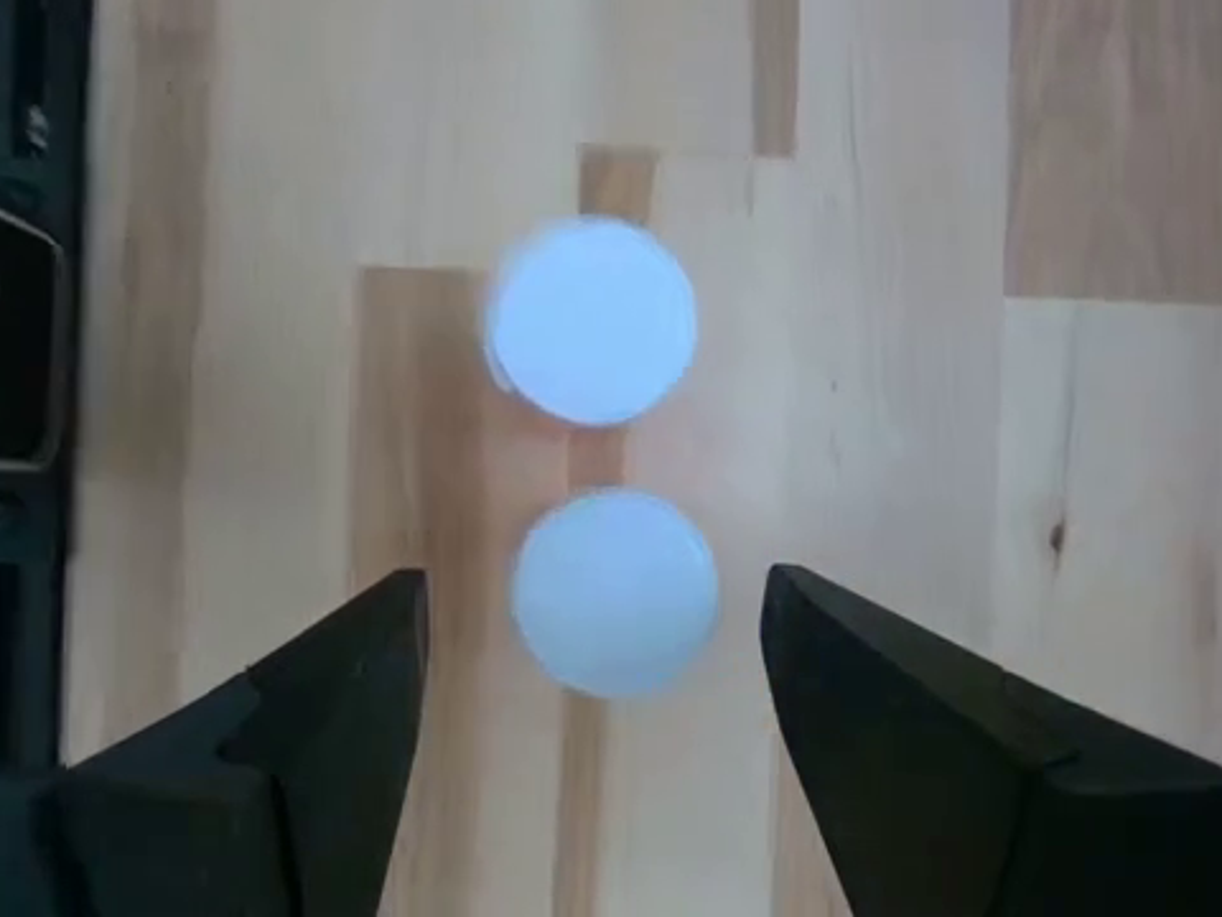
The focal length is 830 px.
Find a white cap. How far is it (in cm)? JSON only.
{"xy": [591, 314], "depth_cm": 10.4}
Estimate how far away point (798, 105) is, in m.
0.166
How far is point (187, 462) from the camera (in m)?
0.161
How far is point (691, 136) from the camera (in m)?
0.165
